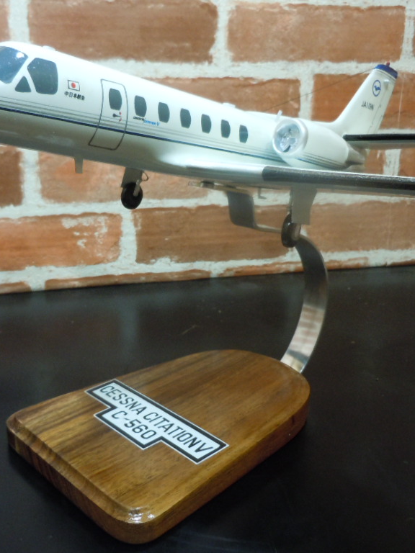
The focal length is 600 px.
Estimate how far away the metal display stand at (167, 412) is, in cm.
37.9
